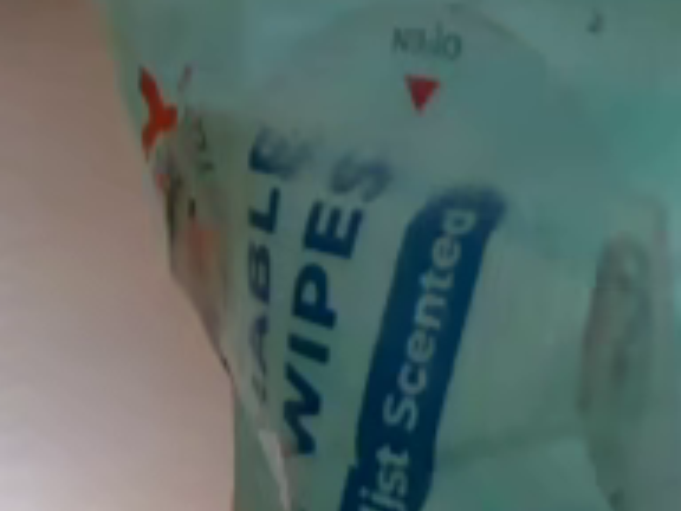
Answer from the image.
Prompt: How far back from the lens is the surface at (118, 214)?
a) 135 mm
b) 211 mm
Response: b

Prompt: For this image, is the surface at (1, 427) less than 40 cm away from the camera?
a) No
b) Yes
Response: b

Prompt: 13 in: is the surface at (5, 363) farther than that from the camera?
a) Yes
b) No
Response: b

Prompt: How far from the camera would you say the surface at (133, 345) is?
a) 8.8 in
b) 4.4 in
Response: a

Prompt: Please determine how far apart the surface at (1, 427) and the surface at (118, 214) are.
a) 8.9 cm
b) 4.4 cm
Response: b

